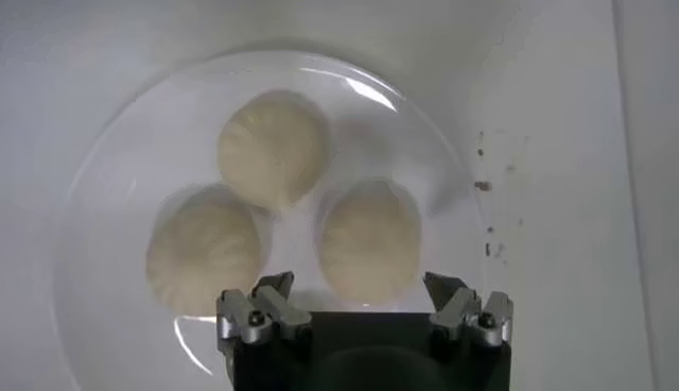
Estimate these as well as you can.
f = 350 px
Input: Could you tell me whether the baozi would fit into a gap 0.2 m wide?
A) Yes
B) No
Output: A
